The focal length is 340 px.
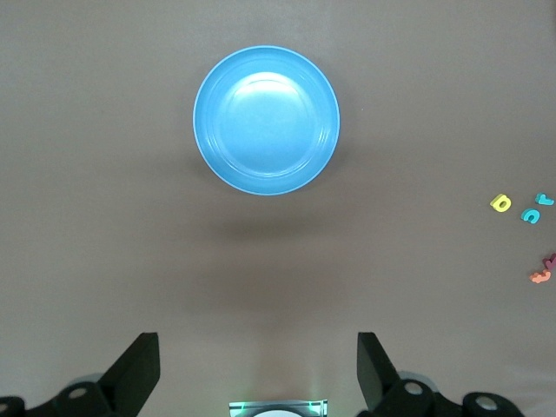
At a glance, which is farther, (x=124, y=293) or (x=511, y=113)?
(x=124, y=293)

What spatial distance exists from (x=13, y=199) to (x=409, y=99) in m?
0.601

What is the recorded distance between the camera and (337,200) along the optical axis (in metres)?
0.518

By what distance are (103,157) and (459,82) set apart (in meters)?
0.515

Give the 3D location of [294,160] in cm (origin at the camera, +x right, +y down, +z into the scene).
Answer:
(2.1, -7.5, 48.9)

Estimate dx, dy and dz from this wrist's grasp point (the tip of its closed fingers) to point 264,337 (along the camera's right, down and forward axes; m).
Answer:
(-0.019, 0.162, 0.439)

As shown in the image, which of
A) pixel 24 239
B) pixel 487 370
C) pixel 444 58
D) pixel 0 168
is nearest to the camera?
pixel 444 58

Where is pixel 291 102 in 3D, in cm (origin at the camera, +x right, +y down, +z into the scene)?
(1.5, -15.1, 46.3)

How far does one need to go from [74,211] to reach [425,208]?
54.3cm

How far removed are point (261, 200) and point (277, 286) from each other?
0.154 meters

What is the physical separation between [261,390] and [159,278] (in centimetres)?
30.2

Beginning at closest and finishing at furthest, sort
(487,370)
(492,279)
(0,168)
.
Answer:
1. (0,168)
2. (492,279)
3. (487,370)

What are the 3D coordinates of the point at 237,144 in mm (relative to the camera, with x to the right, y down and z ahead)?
(-61, -96, 480)

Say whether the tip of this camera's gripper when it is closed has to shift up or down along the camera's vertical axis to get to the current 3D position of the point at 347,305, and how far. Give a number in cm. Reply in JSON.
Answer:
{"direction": "down", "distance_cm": 9.9}

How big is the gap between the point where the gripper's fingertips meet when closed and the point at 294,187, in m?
0.337

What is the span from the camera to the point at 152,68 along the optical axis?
1.467 ft

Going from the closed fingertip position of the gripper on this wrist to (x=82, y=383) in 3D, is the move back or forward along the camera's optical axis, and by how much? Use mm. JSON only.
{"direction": "back", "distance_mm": 57}

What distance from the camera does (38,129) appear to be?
46.9 cm

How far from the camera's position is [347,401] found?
0.666 m

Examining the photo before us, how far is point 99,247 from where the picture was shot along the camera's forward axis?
0.533 m

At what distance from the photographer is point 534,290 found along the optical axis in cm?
58.8

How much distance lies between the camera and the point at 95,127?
471 millimetres

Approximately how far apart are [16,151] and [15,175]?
0.037 m

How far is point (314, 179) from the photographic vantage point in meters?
0.505

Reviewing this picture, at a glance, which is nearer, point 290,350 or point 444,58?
point 444,58

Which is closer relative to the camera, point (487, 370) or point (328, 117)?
point (328, 117)

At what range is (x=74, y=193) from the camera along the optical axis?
1.645ft
